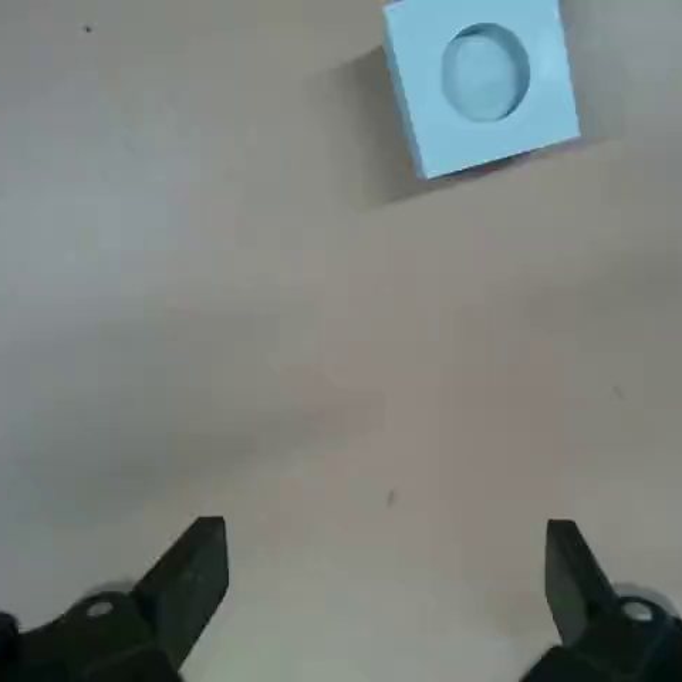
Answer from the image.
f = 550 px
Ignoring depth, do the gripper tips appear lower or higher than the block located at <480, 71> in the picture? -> Lower.
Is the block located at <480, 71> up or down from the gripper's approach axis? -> Up.
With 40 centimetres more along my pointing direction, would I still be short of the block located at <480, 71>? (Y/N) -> N.
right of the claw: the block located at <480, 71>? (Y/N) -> Y.
